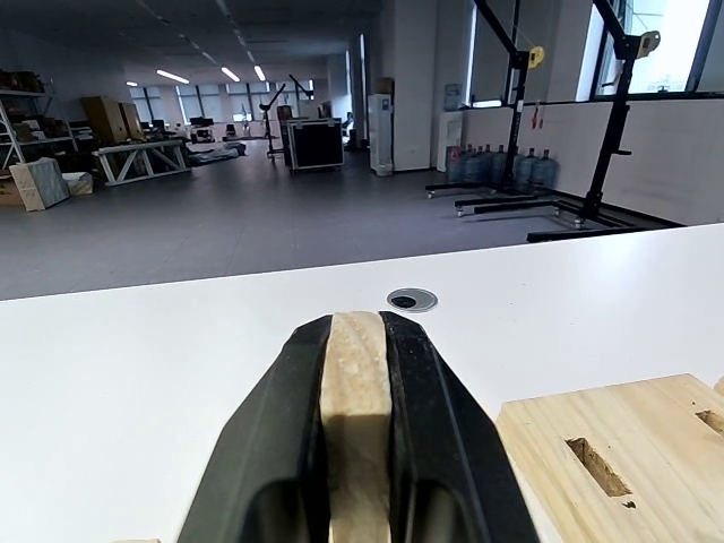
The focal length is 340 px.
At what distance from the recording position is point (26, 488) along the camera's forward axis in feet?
0.698

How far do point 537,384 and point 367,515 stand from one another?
0.816 ft

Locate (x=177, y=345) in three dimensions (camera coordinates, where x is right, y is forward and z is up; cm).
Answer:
(-18.5, 34.5, -4.9)

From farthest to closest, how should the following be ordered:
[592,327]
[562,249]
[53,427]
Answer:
[562,249] → [592,327] → [53,427]

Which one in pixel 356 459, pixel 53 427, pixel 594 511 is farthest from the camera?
pixel 53 427

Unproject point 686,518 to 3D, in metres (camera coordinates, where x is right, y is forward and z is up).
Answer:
(0.148, 0.153, -0.102)

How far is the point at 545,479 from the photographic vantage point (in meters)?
0.182

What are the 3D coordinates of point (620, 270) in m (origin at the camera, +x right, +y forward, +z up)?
(0.330, 0.439, 0.033)

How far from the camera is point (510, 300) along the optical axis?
389mm

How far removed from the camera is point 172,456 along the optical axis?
231 millimetres

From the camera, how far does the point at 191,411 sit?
0.873 ft

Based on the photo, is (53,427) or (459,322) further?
(459,322)

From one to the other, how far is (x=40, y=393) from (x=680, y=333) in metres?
0.576

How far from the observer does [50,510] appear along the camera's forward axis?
0.654 feet

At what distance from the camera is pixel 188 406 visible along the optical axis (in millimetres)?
270

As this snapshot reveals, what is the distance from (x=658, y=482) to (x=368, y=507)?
18.7 centimetres

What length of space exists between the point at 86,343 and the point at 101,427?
0.474ft

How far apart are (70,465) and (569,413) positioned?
12.80 inches

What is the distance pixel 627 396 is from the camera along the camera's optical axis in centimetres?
22.1

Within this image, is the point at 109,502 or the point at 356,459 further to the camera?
the point at 109,502

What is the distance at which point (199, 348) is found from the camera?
0.337 m

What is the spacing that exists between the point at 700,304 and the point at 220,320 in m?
0.515

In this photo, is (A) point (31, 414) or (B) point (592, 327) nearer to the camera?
(A) point (31, 414)
